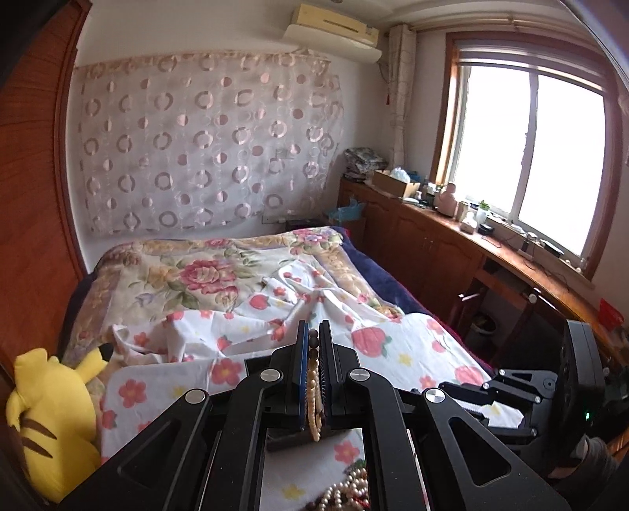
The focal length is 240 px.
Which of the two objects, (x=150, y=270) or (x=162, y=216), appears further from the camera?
(x=162, y=216)

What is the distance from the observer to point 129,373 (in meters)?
0.29

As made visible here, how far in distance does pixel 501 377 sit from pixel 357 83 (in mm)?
2448

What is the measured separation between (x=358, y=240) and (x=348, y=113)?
1213 millimetres

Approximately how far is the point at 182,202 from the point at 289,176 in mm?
938

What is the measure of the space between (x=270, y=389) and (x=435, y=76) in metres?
2.39

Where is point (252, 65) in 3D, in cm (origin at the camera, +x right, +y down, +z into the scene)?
(-47.9, -158.3, 135.7)

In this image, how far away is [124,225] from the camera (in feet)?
5.03

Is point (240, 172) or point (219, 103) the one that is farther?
point (240, 172)

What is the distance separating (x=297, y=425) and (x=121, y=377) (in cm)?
40.9

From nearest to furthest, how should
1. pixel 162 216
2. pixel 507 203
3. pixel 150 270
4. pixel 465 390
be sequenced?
pixel 465 390 < pixel 150 270 < pixel 507 203 < pixel 162 216

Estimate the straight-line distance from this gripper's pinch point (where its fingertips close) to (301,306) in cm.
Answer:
67.0

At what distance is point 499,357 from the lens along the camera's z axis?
70.9 centimetres

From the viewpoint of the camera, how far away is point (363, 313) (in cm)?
84.4

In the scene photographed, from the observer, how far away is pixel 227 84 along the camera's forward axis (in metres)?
1.37

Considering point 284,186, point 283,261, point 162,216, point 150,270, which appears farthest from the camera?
point 284,186

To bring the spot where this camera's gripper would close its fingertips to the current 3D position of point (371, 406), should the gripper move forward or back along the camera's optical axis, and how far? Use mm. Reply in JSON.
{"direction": "back", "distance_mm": 70}

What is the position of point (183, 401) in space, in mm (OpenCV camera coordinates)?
(-43, 44, 62)

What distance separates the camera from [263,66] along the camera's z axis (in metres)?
1.39

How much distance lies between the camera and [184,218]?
178.4 centimetres

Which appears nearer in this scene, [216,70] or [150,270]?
[150,270]

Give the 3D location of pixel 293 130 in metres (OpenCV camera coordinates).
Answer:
(-0.169, -1.149, 1.794)

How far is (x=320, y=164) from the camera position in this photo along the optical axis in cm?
205.1

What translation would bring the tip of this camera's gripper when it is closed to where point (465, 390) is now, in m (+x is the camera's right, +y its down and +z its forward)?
(0.143, 0.082, 0.043)

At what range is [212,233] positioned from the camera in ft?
6.46

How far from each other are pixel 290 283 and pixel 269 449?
2.699 feet

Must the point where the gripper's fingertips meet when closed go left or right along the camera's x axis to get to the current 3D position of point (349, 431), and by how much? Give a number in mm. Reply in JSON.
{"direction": "right", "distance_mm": 51}
